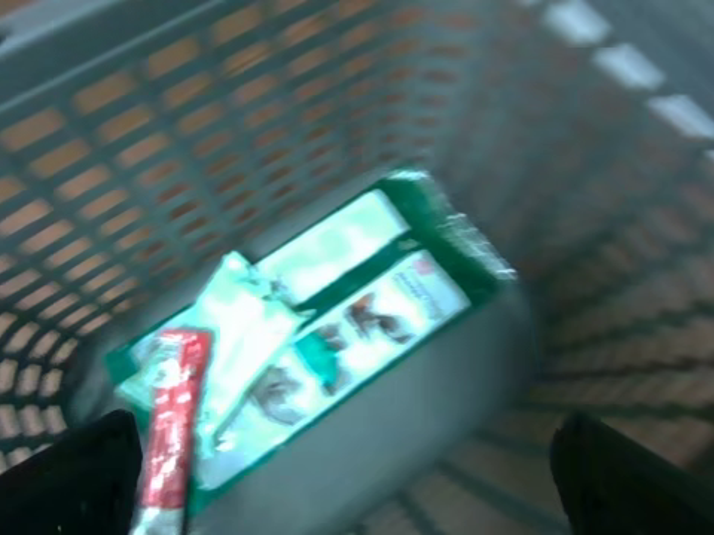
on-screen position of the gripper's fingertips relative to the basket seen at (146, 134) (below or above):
below
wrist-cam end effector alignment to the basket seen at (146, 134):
left 111 mm / up 20 mm
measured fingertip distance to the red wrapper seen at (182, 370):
276 mm
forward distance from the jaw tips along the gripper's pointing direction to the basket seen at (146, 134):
208 mm
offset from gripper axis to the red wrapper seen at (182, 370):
left 114 mm / down 145 mm
